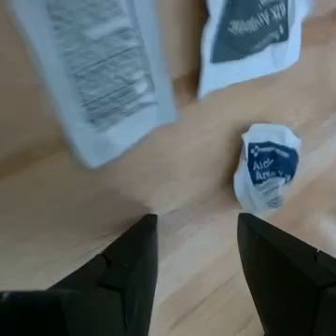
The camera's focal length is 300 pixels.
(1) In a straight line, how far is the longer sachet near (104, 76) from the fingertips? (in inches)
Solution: 2.4 in.
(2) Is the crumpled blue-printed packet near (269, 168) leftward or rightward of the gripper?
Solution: Right.
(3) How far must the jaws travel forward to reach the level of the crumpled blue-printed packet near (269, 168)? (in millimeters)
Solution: 25 mm.
